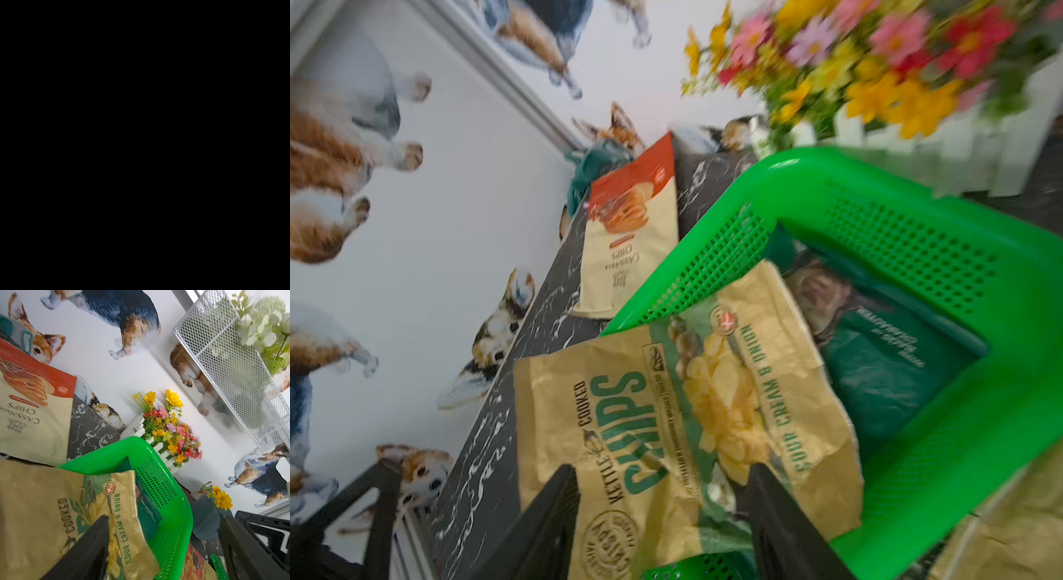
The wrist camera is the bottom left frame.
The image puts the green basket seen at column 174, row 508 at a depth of 0.465 m.
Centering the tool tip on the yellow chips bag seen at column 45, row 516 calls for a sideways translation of 0.150 m left.
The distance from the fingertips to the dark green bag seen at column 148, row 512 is 0.364 m.
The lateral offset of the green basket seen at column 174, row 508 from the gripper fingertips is 0.019 m right.
